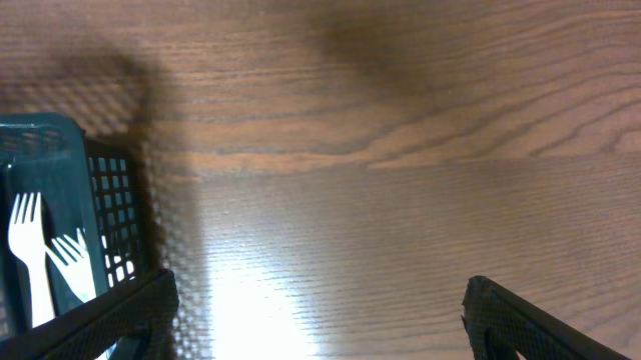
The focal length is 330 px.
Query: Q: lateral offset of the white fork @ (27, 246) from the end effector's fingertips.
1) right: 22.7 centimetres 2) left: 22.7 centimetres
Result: 2) left: 22.7 centimetres
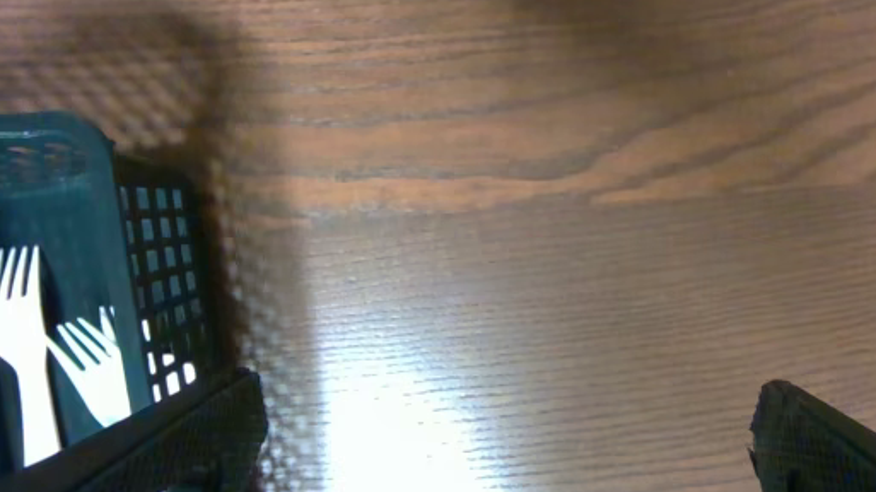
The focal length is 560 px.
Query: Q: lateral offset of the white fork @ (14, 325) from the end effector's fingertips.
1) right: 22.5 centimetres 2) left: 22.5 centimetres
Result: 2) left: 22.5 centimetres
